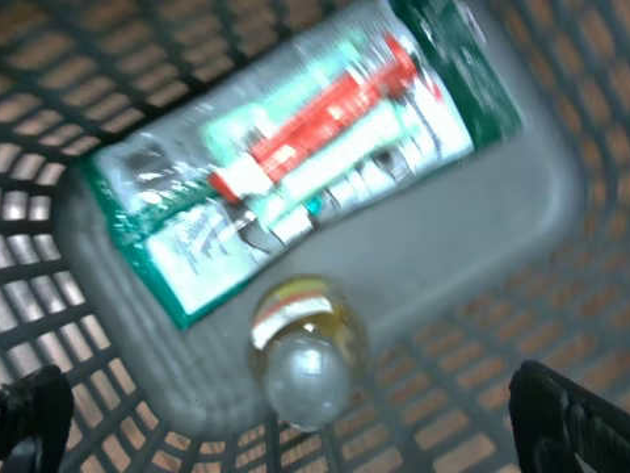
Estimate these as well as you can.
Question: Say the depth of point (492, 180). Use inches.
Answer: 12.7 inches from the camera.

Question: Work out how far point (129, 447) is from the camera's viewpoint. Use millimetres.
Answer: Roughly 251 millimetres.

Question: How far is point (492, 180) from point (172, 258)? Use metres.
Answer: Straight line: 0.239 metres.

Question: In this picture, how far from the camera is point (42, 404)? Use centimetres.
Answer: Roughly 7.6 centimetres from the viewpoint.

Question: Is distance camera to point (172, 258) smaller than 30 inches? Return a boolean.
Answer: True

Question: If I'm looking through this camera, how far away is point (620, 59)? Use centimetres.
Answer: 25.1 centimetres from the camera.

